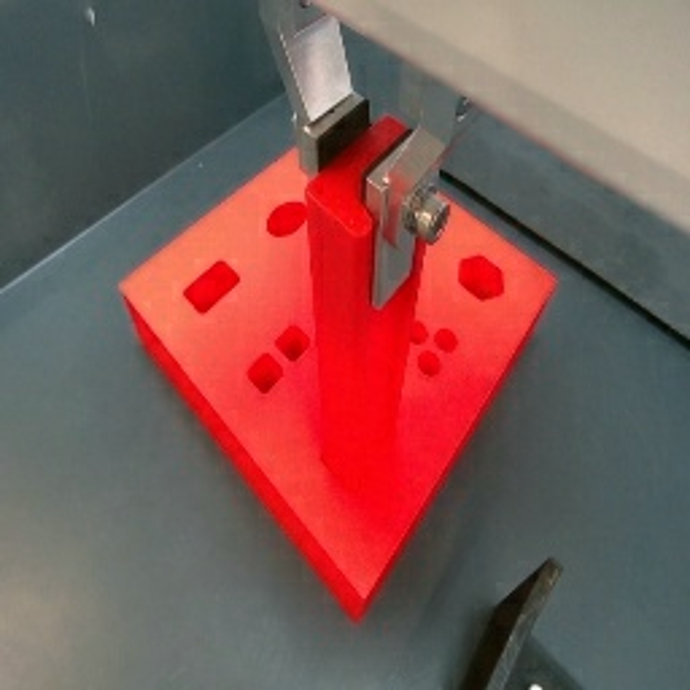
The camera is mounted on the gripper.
depth at pixel column 249, row 375 (millimeters): 265
est. distance pixel column 408, row 268 to pixel column 249, row 375 (millimeters): 150
pixel column 133, row 233 depth (from camera) (millimeters): 389
closest between pixel column 243, row 195 and pixel column 211, row 152: pixel column 243, row 195
pixel column 408, row 268 camera depth (millimeters): 142
straight-line distance pixel column 133, row 233 to pixel column 260, row 618 (millimeters): 285
pixel column 297, row 314 vs pixel column 260, row 618 nearer: pixel column 260, row 618
